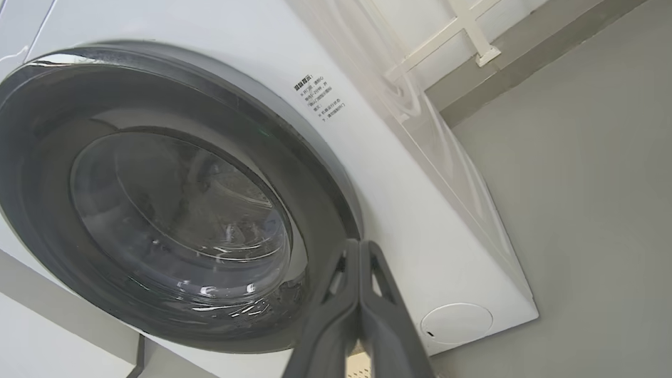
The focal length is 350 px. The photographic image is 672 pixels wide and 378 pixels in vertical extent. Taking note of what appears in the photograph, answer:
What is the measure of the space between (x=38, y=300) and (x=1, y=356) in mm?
320

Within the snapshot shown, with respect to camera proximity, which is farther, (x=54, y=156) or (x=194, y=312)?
(x=194, y=312)

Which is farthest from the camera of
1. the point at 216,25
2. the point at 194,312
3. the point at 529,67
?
the point at 529,67

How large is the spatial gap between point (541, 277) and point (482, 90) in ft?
1.987

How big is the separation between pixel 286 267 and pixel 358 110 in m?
0.220

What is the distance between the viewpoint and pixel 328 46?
31.6cm

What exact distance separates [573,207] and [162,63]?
637mm

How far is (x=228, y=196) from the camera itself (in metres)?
0.452

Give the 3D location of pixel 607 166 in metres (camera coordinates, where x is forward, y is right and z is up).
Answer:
(0.584, 0.473, 0.039)

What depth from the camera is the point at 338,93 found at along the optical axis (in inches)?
12.88

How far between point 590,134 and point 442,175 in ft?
1.496

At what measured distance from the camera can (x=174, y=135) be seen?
0.351m

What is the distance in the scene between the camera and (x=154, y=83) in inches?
11.94

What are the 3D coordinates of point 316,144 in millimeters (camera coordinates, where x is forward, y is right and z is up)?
(335, -18, 42)

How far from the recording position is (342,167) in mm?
364

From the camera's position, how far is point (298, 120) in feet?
1.098

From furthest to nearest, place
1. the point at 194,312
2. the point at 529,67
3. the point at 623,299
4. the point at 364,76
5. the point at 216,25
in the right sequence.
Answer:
the point at 529,67 > the point at 194,312 > the point at 623,299 > the point at 364,76 > the point at 216,25

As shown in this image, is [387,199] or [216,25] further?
[387,199]

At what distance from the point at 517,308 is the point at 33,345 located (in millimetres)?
1413

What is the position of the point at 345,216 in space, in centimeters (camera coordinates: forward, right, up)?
(35.4, 1.1, -2.8)

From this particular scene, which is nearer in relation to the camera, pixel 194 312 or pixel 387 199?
pixel 387 199

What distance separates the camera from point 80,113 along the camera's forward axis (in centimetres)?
34.1

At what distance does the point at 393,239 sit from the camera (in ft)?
1.352
